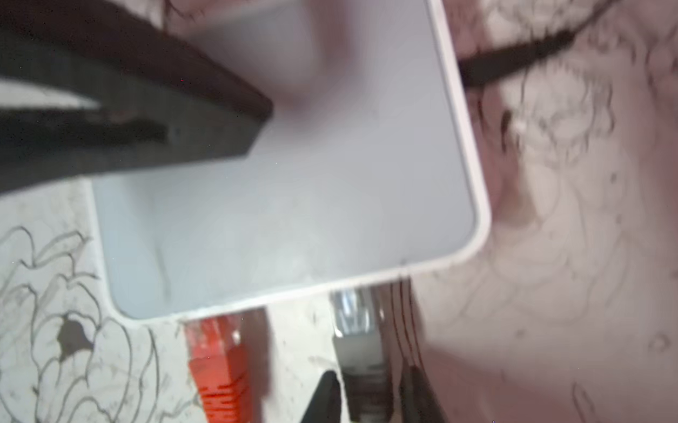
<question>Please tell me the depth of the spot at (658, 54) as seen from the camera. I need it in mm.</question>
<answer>81</answer>
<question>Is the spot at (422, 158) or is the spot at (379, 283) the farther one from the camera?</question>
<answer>spot at (379, 283)</answer>
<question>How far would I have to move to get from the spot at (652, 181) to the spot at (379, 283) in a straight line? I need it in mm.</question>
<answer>74</answer>
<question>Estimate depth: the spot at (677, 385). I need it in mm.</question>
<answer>85</answer>
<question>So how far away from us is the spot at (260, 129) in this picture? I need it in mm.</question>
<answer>66</answer>
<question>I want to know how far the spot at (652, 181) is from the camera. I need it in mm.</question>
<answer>84</answer>
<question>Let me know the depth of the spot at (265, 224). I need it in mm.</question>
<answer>91</answer>
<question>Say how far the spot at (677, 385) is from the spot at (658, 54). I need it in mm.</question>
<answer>76</answer>
